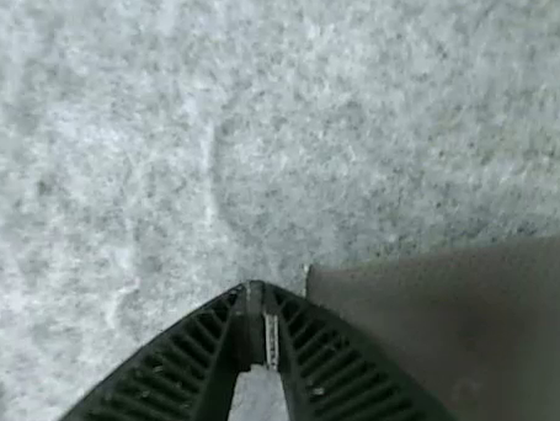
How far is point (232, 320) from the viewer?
117 millimetres

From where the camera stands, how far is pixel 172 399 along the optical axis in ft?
0.306

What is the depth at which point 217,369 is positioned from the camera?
10.5cm

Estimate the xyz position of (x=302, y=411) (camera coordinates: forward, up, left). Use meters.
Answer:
(0.091, -0.033, -0.004)

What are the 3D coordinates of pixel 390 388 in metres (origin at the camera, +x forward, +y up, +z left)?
(0.093, -0.029, -0.018)

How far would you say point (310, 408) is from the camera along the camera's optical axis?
0.296 ft

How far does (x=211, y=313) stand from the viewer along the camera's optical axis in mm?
117

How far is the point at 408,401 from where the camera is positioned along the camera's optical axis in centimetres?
9.0

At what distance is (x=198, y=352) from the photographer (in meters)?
0.106

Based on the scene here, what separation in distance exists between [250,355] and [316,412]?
34 millimetres

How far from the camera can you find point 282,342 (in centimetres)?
11.1

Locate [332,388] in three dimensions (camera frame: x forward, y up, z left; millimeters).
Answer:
(94, -30, -9)

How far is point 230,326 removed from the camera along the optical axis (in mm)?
116
